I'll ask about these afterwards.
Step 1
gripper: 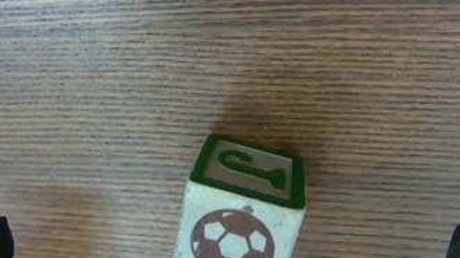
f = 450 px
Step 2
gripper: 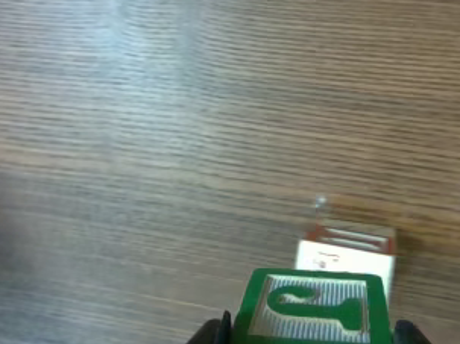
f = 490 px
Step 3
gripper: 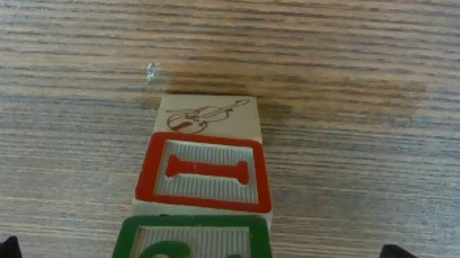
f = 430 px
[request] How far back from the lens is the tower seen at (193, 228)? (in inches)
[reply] Relative to the camera, the tower seen at (193, 228) sits at a depth of 3.3 inches.
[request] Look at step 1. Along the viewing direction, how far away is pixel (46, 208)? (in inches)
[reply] The distance from the camera to pixel (46, 208) is 6.4 inches.
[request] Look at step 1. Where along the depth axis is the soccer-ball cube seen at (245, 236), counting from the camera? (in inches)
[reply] The camera is separated from the soccer-ball cube seen at (245, 236) by 4.5 inches.
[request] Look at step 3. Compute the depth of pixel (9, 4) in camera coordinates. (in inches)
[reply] Pixel (9, 4) lies at roughly 5.0 inches from the camera.
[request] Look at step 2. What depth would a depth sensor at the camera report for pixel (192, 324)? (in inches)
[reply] The estimated depth of pixel (192, 324) from the camera is 9.3 inches.
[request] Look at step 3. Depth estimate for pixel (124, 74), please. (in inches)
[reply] Pixel (124, 74) lies at roughly 5.4 inches from the camera.
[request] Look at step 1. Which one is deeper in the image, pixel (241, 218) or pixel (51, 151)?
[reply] Of pixel (51, 151) and pixel (241, 218), the one farther from the camera is pixel (51, 151).
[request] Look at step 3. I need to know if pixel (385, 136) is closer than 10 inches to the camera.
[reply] yes
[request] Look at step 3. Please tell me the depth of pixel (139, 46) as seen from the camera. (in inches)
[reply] The camera sees pixel (139, 46) at a depth of 5.3 inches.
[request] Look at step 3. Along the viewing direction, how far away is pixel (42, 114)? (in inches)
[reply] Pixel (42, 114) lies at roughly 5.7 inches from the camera.
